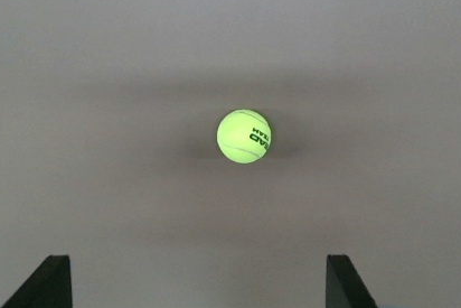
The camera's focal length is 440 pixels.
the tennis ball near [244, 131] width, estimated (millimetres): 60
the tennis ball near [244, 131] camera distance (millimetres): 475
